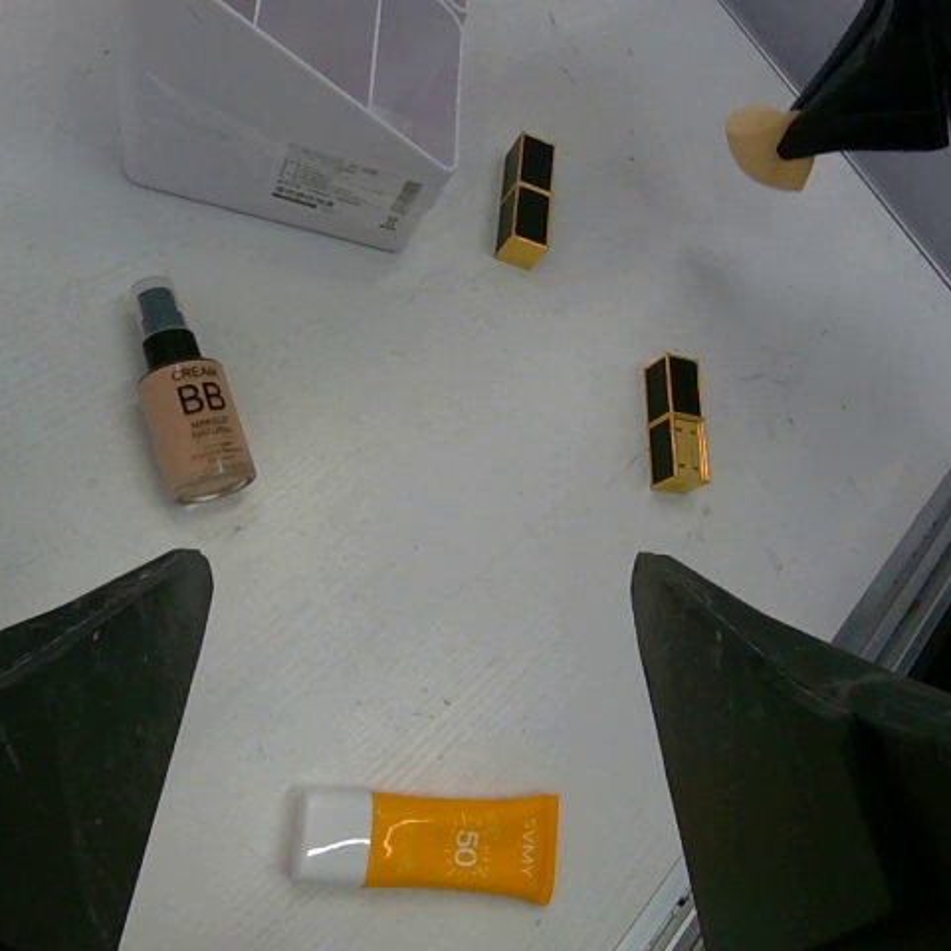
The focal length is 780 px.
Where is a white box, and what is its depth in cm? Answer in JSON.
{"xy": [308, 113], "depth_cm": 31.6}
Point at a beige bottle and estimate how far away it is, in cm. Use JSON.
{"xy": [189, 407], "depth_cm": 31.0}
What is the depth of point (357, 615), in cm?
34.7
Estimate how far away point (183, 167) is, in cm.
35.1
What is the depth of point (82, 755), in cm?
10.1
